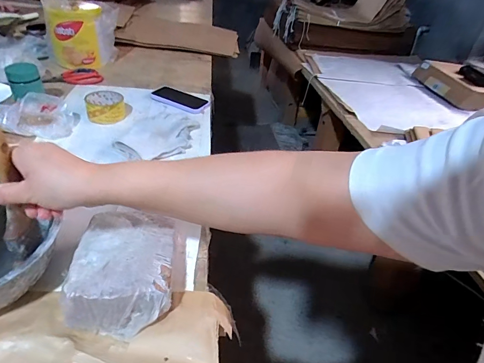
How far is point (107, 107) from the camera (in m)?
0.766
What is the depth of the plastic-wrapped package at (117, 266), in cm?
41.3
